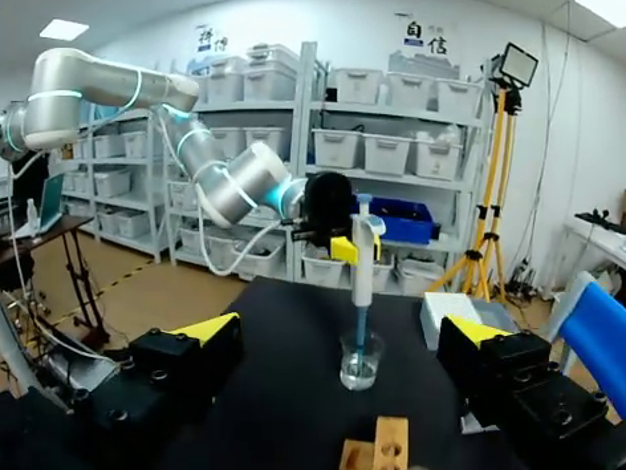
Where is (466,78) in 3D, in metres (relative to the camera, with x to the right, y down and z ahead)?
(1.211, -1.259, 1.754)

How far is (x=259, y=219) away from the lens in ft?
6.62

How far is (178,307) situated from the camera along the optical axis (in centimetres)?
177.7

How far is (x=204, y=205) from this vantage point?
492 millimetres

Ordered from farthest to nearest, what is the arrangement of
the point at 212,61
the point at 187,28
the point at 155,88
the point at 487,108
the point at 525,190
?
the point at 187,28, the point at 525,190, the point at 212,61, the point at 487,108, the point at 155,88

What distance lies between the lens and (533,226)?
6.333ft

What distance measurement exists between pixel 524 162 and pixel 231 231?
2.57 meters

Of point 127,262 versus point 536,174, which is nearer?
point 536,174

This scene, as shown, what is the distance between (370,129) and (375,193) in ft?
1.76

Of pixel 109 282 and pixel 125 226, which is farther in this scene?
pixel 125 226

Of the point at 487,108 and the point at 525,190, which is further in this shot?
the point at 525,190

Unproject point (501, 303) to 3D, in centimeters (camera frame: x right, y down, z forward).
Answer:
(156.4, 60.3, 191.3)

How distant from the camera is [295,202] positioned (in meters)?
0.49

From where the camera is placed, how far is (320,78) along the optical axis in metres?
1.89

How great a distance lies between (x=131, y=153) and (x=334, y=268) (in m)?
2.08

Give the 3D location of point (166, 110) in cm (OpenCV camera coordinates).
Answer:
(-38.4, -30.6, 59.5)

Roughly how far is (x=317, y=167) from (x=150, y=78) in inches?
52.48

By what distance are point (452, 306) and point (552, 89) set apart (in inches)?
98.56

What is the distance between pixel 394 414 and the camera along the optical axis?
347 millimetres

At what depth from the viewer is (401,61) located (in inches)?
73.07

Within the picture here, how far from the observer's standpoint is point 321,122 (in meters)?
2.05

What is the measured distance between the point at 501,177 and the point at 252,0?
8.867 feet

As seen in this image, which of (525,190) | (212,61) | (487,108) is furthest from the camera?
(525,190)
